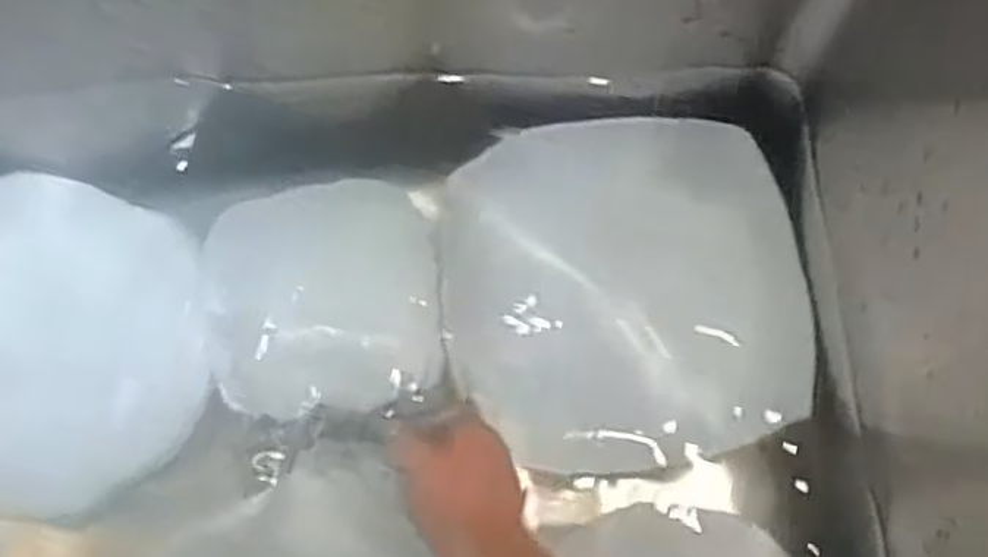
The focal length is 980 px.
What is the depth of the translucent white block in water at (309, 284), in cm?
64.1
